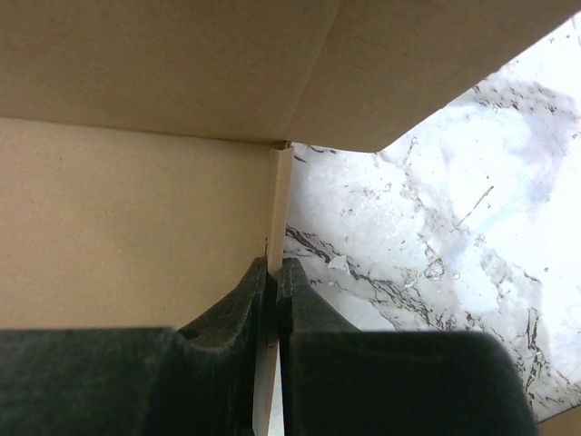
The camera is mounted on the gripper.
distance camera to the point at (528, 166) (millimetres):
150
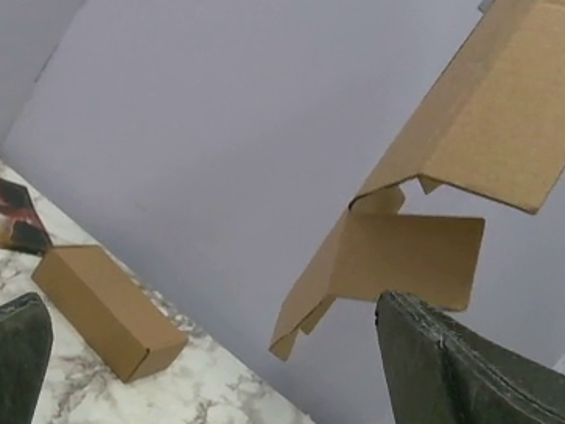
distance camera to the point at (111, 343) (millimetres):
676
